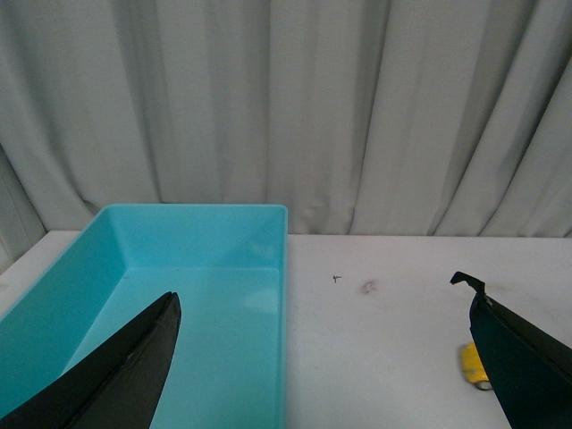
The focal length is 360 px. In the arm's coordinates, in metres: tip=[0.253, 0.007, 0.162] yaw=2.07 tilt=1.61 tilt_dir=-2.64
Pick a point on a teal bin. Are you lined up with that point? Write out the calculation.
Teal bin: pixel (268, 215)
Going straight down, the gripper lands: below the picture
Error right in the picture ≈ -0.027 m
Error up in the picture ≈ 0.343 m
Picture right, in the arm's axes = (cos(yaw), sin(yaw)) = (cos(2.07), sin(2.07)) = (-0.479, 0.878)
Picture up, in the arm's axes = (-sin(yaw), cos(yaw)) = (-0.878, -0.479)
Move = error right × picture right + error up × picture up = -0.027 × (-0.479, 0.878) + 0.343 × (-0.878, -0.479) = (-0.288, -0.188) m
Target = tip + move = (0.253, 0.007) + (-0.288, -0.188) = (-0.035, -0.181) m
Length of the move = √((-0.288)² + (-0.188)²) = 0.344 m
Lined up (within 0.02 m)? 0.344 ≥ 0.02, so no
